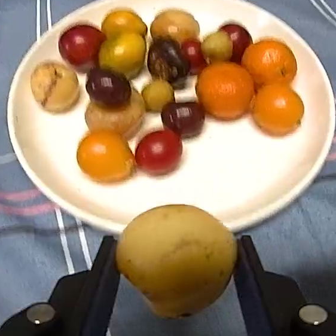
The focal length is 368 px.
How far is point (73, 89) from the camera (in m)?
0.279
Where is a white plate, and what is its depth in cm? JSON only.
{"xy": [235, 190], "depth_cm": 25.5}
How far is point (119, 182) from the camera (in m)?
0.256
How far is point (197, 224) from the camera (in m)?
0.108
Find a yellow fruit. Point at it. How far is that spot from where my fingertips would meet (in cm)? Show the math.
Where the fingertips would meet: at (174, 246), depth ≈ 13.1 cm
Yellow fruit: at (176, 259), depth ≈ 10.1 cm
Ahead = object depth − fingertip depth = 10.1 − 13.1 = -3.0 cm
Right of the fingertips ≈ 0.1 cm
Down from the fingertips ≈ -0.4 cm
Straight-line distance = √(ahead² + right² + down²) = √((-3.0)² + 0.1² + (-0.4)²) = 3.0 cm
